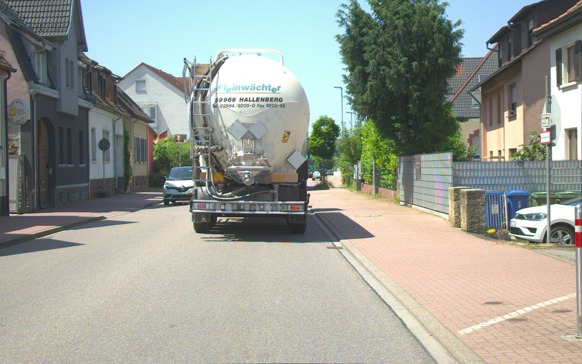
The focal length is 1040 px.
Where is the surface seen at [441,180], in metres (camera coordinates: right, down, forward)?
(4.43, 0.07, 30.17)

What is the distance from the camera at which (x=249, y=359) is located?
8.16m

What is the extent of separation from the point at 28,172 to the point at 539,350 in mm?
30550

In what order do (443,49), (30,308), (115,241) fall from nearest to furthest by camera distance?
(30,308), (115,241), (443,49)

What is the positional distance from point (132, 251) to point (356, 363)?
1088cm

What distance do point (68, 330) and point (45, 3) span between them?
1362 inches

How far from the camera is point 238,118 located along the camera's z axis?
67.1 feet

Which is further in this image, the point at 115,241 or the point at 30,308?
the point at 115,241

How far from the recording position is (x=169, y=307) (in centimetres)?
1123

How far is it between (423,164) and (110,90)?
950 inches

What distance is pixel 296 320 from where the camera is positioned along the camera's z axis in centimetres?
1014

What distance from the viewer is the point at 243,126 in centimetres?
2034

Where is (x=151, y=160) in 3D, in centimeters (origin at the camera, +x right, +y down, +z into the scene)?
(-920, -116, 6951)

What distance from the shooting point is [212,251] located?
724 inches

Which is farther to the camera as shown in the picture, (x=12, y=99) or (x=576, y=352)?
(x=12, y=99)

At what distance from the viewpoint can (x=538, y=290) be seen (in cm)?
1210

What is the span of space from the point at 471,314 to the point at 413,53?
916 inches

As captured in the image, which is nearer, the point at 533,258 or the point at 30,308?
the point at 30,308

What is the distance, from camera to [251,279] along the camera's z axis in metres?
14.0

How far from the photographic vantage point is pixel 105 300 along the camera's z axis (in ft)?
38.4

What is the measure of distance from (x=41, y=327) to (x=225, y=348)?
211 cm

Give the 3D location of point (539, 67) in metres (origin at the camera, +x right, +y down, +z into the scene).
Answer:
(10.03, -4.41, 41.54)

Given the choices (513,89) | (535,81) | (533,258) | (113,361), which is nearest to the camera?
(113,361)
